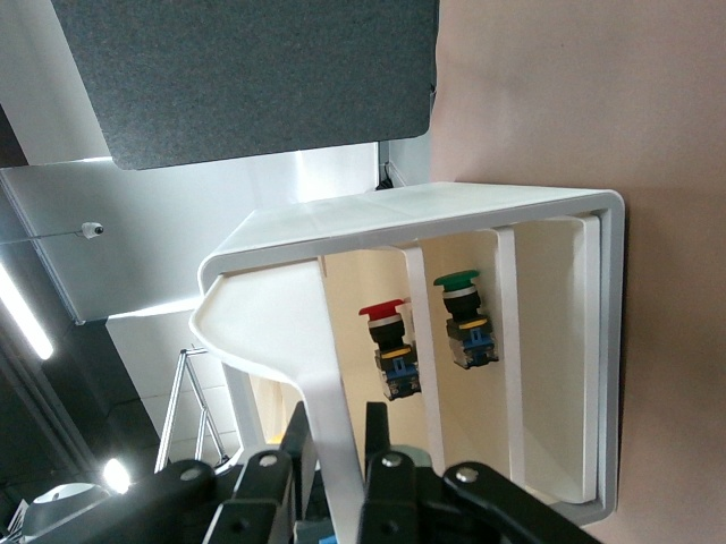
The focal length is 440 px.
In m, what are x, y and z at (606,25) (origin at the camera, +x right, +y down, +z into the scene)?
(0.168, -0.176, 0.305)

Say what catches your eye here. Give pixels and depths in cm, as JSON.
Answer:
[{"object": "green-capped button", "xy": [464, 312], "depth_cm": 36.4}, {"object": "red-capped button", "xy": [387, 340], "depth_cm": 35.5}]

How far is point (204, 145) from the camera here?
8.200ft

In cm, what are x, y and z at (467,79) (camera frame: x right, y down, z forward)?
(12.5, -24.4, 54.1)

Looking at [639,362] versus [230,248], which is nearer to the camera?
[230,248]

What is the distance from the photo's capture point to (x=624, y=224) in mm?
311

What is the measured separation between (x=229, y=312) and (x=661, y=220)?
27.3 cm

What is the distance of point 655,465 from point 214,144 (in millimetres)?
2602

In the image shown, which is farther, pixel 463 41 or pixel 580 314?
pixel 463 41

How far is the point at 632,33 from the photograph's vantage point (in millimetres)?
284

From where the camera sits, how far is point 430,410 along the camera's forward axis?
1.082ft

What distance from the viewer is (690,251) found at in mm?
266

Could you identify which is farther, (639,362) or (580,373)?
(580,373)

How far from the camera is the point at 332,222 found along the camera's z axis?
13.32 inches

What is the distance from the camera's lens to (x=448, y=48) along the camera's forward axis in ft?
1.931

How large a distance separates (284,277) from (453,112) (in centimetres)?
45.0

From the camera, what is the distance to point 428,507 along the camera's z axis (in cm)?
10.8

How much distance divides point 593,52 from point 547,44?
0.063 m
